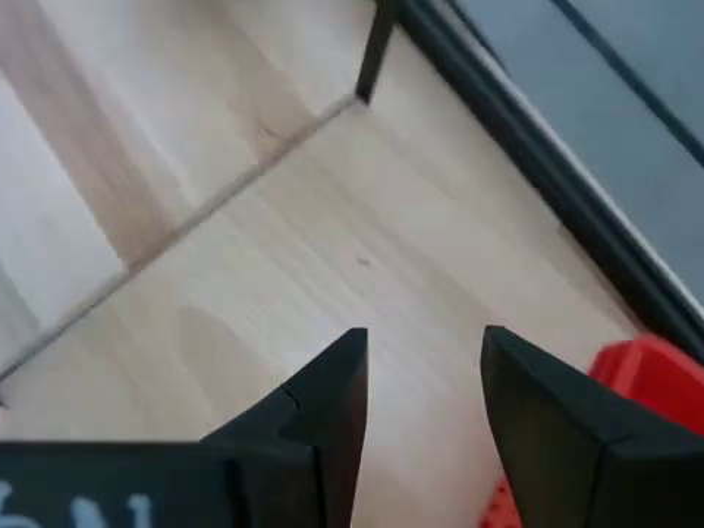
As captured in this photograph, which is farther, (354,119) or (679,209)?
(679,209)

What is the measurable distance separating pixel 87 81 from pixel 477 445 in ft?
0.850

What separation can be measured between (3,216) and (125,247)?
5.5cm

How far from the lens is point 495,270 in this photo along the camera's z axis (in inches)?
8.11

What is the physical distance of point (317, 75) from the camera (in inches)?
11.08

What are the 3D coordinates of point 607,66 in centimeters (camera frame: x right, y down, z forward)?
(85.4, -65.8, 152.6)

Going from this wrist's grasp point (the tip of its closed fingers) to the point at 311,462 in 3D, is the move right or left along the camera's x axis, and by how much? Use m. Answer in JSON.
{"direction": "left", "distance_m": 0.023}

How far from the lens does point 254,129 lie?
0.260m

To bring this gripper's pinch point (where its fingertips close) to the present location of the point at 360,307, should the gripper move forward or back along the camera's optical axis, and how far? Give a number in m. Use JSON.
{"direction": "forward", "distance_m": 0.082}

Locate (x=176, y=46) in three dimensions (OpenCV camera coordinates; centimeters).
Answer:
(-9.7, -12.2, 27.3)

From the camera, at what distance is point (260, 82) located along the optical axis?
27.3 cm

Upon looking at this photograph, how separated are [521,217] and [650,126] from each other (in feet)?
5.168

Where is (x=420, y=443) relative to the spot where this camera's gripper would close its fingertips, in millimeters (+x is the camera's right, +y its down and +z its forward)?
(7, 48, 68)

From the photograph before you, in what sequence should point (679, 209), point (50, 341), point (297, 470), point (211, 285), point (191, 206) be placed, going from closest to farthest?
point (297, 470) < point (211, 285) < point (50, 341) < point (191, 206) < point (679, 209)

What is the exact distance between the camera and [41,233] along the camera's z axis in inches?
8.90

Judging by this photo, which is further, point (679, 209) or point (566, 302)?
point (679, 209)

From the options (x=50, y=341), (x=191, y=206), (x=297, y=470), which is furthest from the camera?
(x=191, y=206)

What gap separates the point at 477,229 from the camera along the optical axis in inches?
8.33

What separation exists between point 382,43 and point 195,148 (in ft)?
0.354

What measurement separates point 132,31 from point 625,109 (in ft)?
5.242

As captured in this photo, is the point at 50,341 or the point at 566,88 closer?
the point at 50,341

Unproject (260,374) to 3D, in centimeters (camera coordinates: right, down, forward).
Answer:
(-3.3, 4.1, 17.7)

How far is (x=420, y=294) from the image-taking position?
0.643 feet

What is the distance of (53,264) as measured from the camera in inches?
8.72

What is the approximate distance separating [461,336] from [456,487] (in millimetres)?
57

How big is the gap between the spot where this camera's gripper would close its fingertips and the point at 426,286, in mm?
91

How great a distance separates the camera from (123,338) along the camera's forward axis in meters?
0.214
